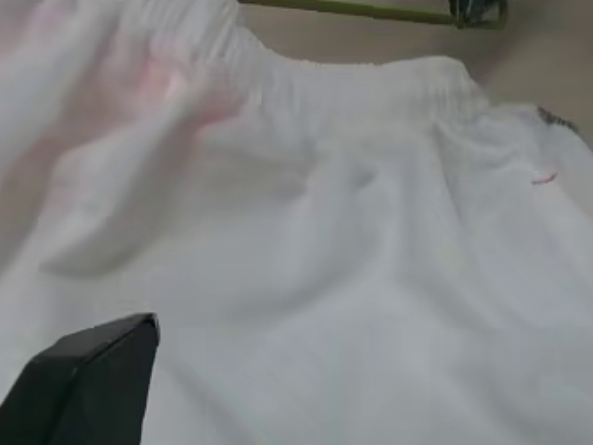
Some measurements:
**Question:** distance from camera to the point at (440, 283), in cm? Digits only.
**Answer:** 22.0

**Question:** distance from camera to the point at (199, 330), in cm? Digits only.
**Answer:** 20.0

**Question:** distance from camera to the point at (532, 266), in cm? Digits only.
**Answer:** 22.5

